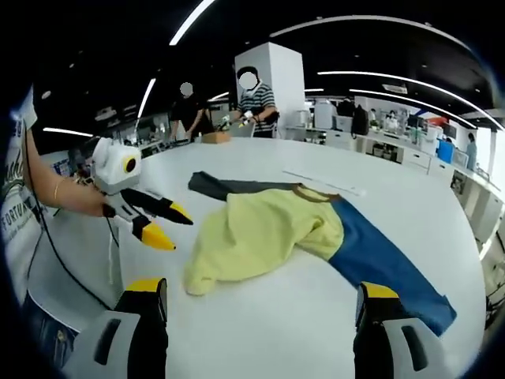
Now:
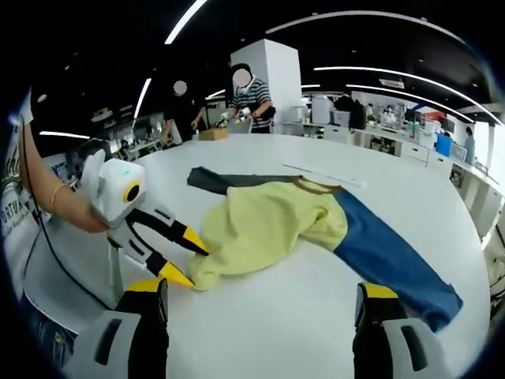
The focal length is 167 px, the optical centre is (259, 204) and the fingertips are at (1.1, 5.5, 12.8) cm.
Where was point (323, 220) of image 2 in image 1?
[319, 230]
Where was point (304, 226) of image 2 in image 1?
[300, 235]
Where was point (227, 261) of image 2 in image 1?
[224, 268]
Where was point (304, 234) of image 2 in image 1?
[300, 243]
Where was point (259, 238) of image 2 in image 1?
[256, 246]
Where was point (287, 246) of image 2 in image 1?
[283, 255]
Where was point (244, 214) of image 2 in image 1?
[242, 221]
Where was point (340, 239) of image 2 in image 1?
[335, 249]
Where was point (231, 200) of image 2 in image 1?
[230, 206]
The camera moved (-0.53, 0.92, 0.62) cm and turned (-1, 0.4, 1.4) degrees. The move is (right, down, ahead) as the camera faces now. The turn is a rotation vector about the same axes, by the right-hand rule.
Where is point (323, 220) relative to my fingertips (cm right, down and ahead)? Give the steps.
Match in image 1: (319, 230)
Lens distortion: small
Without the rotation = (319, 230) rotated by (1, -0.4, -1.4) degrees = (318, 226)
Disparity in y = 226 - 220 = 6 px, too small to triangulate
Depth by eye ≈ 25.0 cm
Right of the camera ≈ 10.0 cm
Down from the camera ≈ 2.5 cm
Offset = (right, down, depth) - fingertips = (10.0, 2.5, 25.0) - (1.1, 5.5, 12.8) = (8.9, -3.0, 12.2) cm
Between the fingers? no
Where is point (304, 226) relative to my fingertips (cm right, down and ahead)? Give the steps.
Match in image 1: (300, 235)
Lens distortion: small
Without the rotation = (300, 235) rotated by (1, -0.4, -1.4) degrees = (299, 231)
Disparity in x = 299 - 304 = -5 px, too small to triangulate
Depth by eye ≈ 24.8 cm
Right of the camera ≈ 7.0 cm
Down from the camera ≈ 3.3 cm
Offset = (right, down, depth) - fingertips = (7.0, 3.3, 24.8) - (1.1, 5.5, 12.8) = (5.9, -2.2, 12.0) cm
Between the fingers? no
